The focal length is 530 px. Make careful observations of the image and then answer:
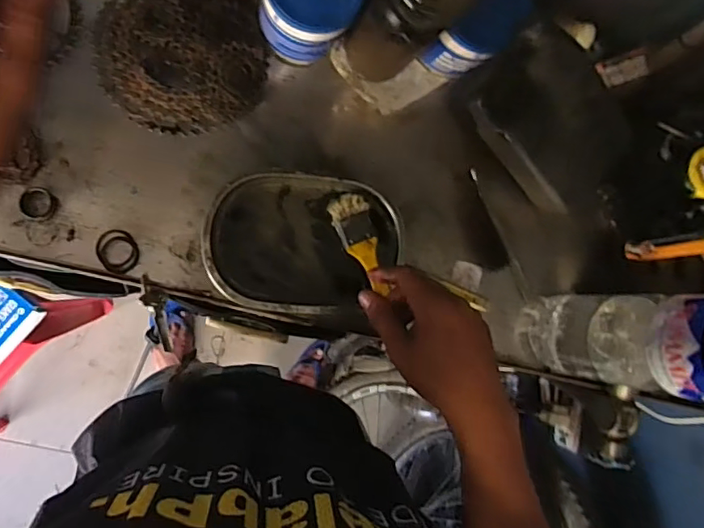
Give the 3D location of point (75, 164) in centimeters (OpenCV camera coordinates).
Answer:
(-30.3, -10.9, 54.3)

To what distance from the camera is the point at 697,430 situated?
0.945 metres

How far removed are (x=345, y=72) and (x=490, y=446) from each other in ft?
1.422

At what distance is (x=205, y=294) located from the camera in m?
0.564

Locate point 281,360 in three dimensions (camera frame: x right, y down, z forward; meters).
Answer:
(-0.190, 0.248, 1.377)

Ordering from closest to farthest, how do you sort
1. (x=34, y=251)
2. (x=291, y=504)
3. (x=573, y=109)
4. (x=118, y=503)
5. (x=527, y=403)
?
1. (x=118, y=503)
2. (x=291, y=504)
3. (x=34, y=251)
4. (x=573, y=109)
5. (x=527, y=403)

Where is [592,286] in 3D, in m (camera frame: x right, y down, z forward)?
(0.284, 0.025, 0.678)

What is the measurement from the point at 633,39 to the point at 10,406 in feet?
4.815

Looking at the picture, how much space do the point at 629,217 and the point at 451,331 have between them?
359mm

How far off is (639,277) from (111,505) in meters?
0.594

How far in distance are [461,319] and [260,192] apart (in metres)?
0.262

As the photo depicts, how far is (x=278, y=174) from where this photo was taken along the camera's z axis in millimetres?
578

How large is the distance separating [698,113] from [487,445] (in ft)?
1.575

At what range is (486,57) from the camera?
58.8 cm

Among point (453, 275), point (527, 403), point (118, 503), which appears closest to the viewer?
point (118, 503)

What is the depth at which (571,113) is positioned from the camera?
1.919ft

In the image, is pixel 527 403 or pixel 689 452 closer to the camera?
pixel 689 452

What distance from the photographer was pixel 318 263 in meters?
0.599

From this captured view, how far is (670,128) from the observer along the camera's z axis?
0.641 meters

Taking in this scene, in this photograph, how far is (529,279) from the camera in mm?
659

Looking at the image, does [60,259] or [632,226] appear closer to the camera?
[60,259]

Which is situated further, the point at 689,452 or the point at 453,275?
the point at 689,452

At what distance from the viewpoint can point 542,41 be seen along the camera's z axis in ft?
1.827
